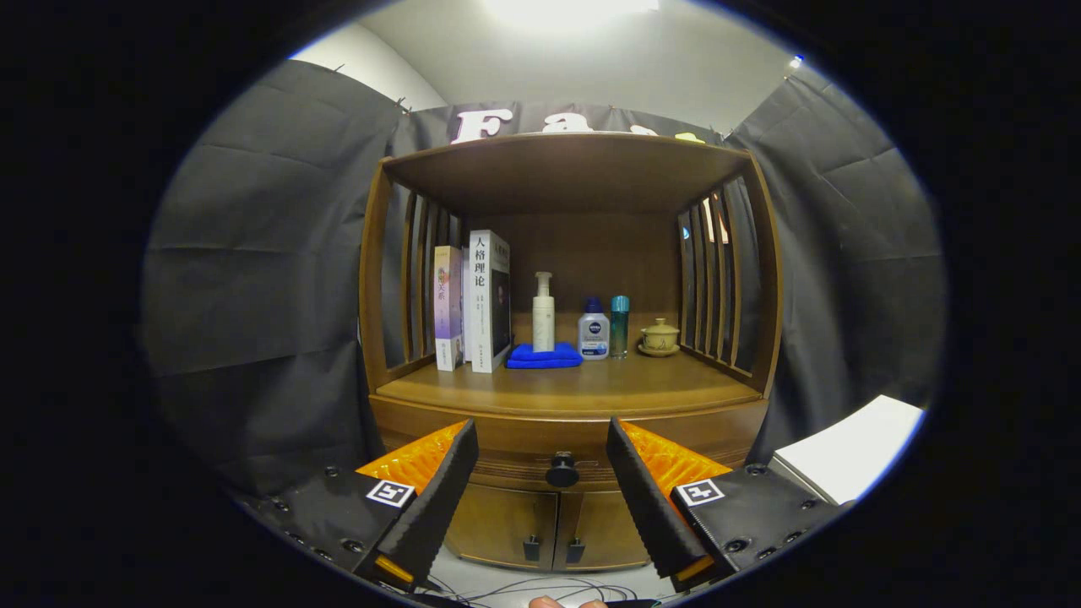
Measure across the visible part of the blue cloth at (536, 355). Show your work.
Real size ≈ 12.7 cm
Edge pixels: (507, 357), (578, 354)
Size in the image = √((578 - 507)² + (357 - 354)²) = 71 px
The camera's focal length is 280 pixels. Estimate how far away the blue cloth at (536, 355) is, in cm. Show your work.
Distance from the camera = focal length · real size / size in the image = 280 · 12.7 / 71 = 50.1 cm
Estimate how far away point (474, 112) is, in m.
0.889
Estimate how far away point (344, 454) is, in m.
0.612
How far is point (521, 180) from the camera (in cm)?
42.7
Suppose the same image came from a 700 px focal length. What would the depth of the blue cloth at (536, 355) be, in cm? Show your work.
Distance from the camera = focal length · real size / size in the image = 700 · 12.7 / 71 = 125.2 cm
